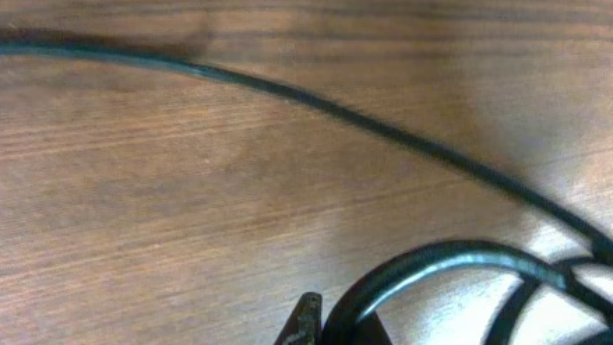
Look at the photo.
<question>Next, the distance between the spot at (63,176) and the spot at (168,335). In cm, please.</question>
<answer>approximately 8.3 centimeters</answer>
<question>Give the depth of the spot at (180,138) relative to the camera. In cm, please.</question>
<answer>approximately 19.2 centimeters</answer>
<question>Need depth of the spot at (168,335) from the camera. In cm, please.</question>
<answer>approximately 20.9 centimeters</answer>
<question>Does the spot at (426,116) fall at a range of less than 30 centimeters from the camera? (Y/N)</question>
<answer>Y</answer>
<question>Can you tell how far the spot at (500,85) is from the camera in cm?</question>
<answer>approximately 24.5 centimeters</answer>
